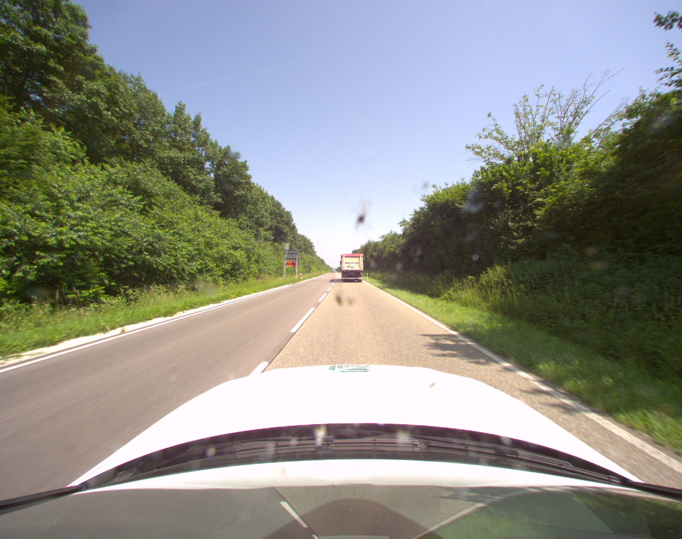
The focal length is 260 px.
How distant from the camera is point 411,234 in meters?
25.4

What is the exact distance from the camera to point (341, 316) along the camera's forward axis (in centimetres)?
845

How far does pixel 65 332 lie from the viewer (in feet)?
18.9

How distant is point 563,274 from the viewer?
24.2ft

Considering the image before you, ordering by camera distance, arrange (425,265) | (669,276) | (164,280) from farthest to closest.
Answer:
(425,265) > (164,280) > (669,276)

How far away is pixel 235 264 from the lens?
23.1 m

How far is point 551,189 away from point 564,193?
1.77ft

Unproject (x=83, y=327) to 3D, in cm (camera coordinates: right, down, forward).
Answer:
(-625, 140, 607)

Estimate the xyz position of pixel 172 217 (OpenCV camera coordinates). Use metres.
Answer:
(-10.91, -3.14, 16.12)

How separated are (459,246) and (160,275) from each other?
59.0 ft

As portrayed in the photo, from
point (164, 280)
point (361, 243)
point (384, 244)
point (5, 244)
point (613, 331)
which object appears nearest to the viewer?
point (613, 331)

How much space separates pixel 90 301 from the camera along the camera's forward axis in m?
10.2

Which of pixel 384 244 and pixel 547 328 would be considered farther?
pixel 384 244

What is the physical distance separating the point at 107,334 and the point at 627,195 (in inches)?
551

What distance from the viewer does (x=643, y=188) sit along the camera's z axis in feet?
21.0

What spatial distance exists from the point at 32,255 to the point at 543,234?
59.4ft

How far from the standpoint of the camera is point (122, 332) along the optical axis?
6.25 m

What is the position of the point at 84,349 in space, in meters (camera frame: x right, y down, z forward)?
(-5.00, 1.55, 4.89)

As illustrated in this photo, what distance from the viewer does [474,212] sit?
54.3 ft

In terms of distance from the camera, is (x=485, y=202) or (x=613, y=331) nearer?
(x=613, y=331)

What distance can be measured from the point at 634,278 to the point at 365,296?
10606mm

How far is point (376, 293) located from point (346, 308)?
6401 millimetres

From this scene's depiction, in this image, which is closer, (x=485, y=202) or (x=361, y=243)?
(x=485, y=202)
